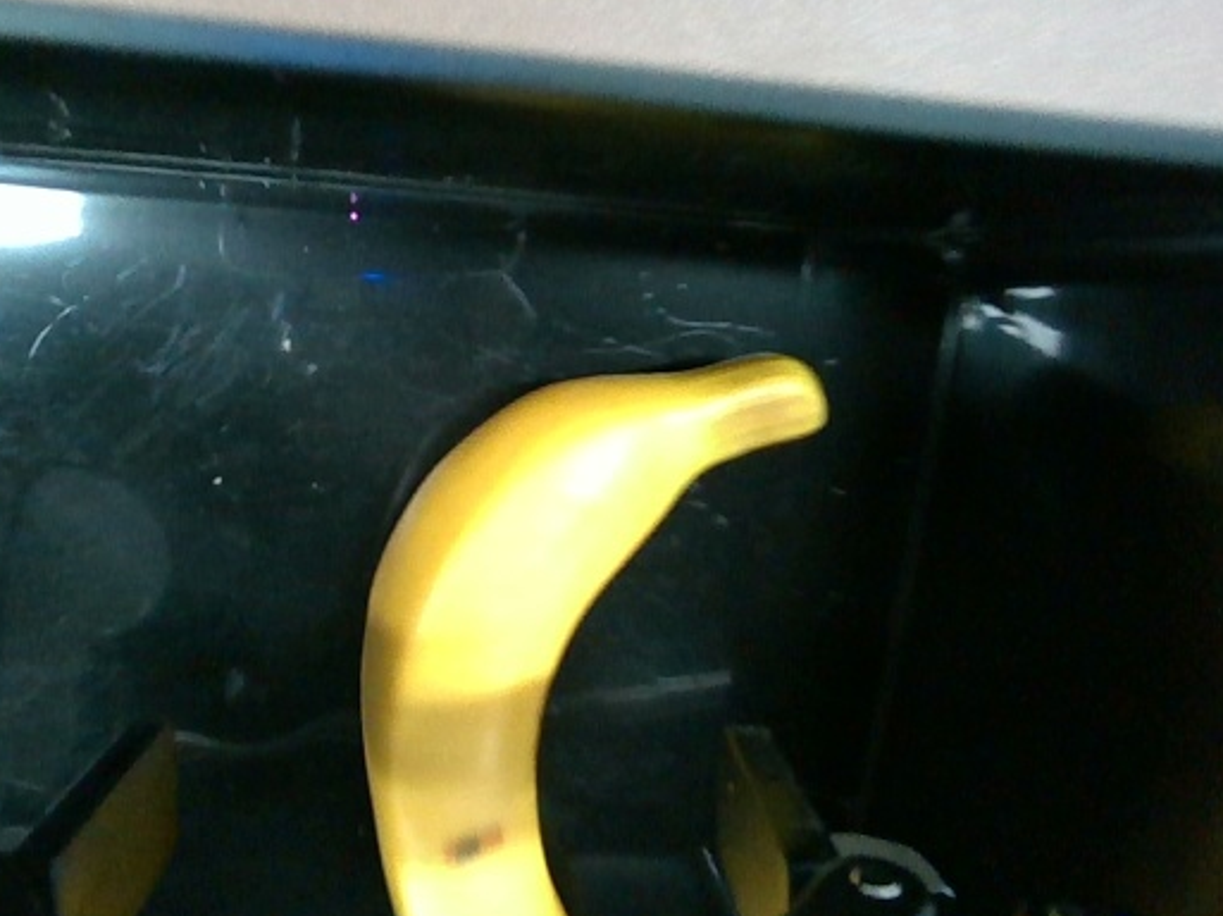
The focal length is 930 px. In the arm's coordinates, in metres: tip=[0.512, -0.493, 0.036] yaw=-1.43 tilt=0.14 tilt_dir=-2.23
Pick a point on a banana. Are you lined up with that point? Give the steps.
Banana: at (499, 659)
Spot straight below the gripper: (447, 776)
Offset right in the picture ~ 0.010 m
Offset up in the picture ~ 0.022 m
Picture right, in the arm's axes = (cos(yaw), sin(yaw)) = (cos(-1.43), sin(-1.43)) = (0.140, -0.990)
Picture up, in the arm's axes = (-sin(yaw), cos(yaw)) = (0.990, 0.140)
Move = offset right * picture right + offset up * picture up = 0.010 * (0.140, -0.990) + 0.022 * (0.990, 0.140) = (0.023, -0.007) m
Goal = tip + move = (0.512, -0.493) + (0.023, -0.007) = (0.535, -0.500) m
Length of the move = sqrt(0.023**2 + (-0.007)**2) = 0.024 m
Lined up (within 0.02 m)? 0.024 >= 0.02, so no
